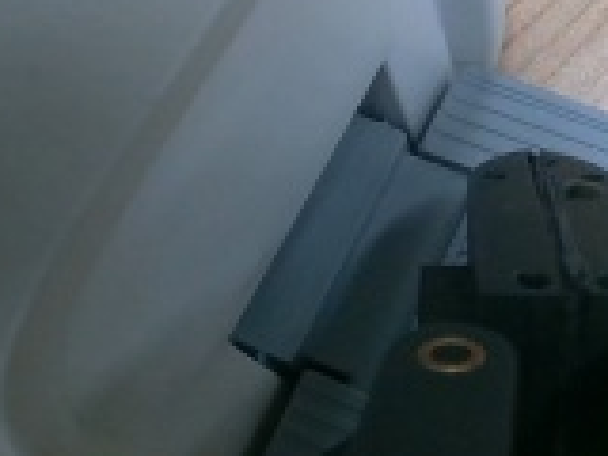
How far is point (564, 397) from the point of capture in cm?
7.3

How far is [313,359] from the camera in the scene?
0.093 meters

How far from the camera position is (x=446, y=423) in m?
0.059

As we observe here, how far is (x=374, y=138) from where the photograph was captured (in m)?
0.101

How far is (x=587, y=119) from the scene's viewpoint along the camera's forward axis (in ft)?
0.381

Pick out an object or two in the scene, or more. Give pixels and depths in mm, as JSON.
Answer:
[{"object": "grey pedal", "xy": [560, 131], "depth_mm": 111}]

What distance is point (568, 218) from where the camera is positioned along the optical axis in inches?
3.19

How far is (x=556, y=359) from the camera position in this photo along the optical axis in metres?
0.072

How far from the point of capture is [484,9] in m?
0.116
